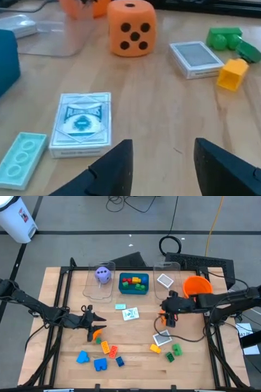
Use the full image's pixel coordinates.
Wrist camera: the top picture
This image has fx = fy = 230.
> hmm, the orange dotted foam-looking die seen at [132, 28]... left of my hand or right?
left
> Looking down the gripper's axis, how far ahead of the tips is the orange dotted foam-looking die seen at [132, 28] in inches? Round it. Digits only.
12
